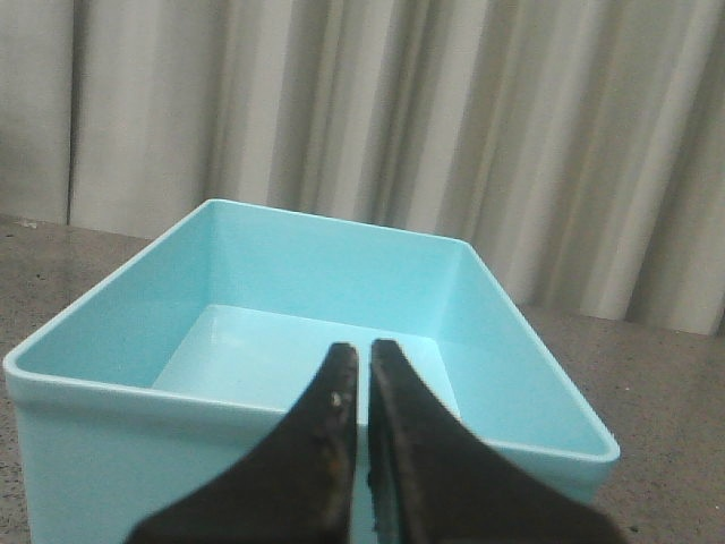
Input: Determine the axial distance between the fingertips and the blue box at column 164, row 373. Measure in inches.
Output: 10 inches
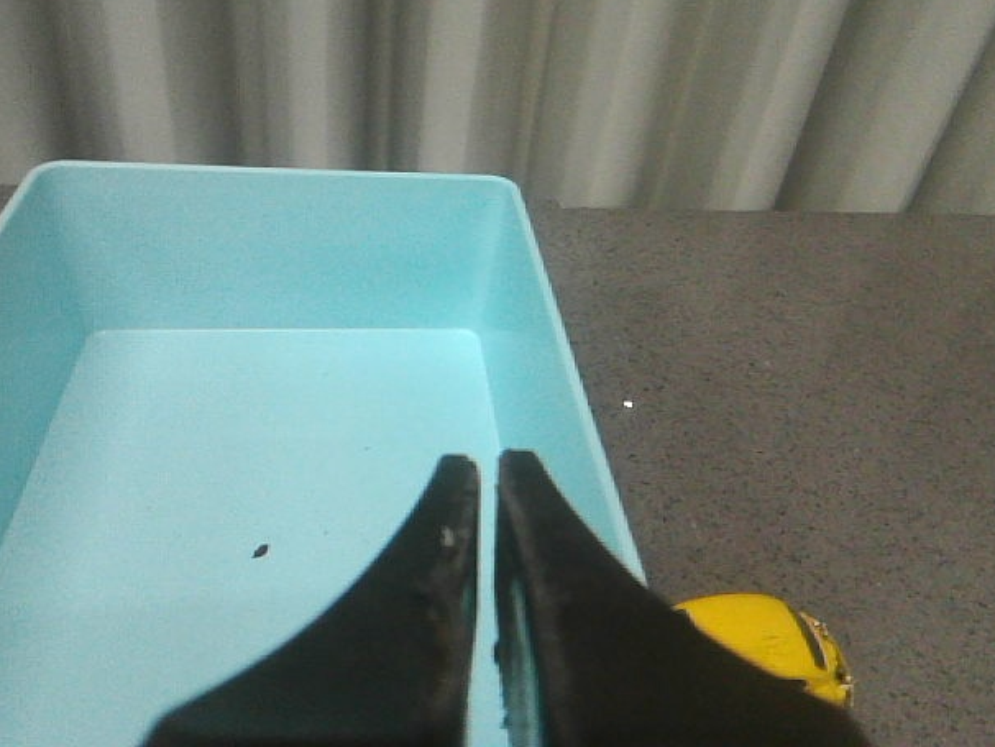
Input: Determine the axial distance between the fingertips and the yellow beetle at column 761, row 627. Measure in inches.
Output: 6 inches
